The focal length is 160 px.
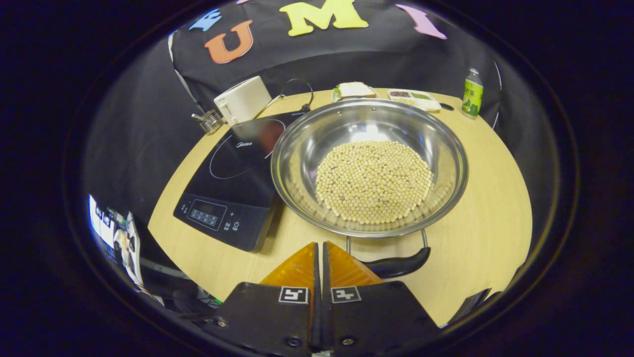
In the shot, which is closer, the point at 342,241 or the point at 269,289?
the point at 269,289

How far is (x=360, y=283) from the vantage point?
0.078 meters

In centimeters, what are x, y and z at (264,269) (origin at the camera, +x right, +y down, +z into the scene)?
(-8.0, 14.8, 19.8)

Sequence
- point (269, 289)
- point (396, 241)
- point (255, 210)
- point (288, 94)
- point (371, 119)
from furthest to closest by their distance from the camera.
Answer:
1. point (288, 94)
2. point (371, 119)
3. point (255, 210)
4. point (396, 241)
5. point (269, 289)

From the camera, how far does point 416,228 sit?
12.2cm

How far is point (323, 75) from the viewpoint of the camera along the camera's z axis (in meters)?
0.591

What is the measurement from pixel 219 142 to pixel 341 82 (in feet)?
1.983

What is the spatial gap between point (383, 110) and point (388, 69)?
51.9 centimetres

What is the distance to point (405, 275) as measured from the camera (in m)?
0.148

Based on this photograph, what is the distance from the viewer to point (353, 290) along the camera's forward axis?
0.213ft

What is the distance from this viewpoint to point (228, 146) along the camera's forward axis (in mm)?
341

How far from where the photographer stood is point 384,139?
0.268 meters

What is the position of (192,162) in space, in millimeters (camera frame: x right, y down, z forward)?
(-462, -80, 450)

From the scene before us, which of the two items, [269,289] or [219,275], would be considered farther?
[219,275]

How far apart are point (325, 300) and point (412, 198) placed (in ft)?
0.620

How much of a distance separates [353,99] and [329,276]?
1.022 ft

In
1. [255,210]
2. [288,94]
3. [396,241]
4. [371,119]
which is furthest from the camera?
[288,94]

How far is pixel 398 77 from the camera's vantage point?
51.2 centimetres

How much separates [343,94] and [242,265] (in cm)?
55.9

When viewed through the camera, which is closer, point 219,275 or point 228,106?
point 219,275

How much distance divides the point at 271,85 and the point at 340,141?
657 millimetres

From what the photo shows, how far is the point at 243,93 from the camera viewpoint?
43.1 centimetres

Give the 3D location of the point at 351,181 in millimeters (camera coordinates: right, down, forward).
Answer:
(51, -1, 239)
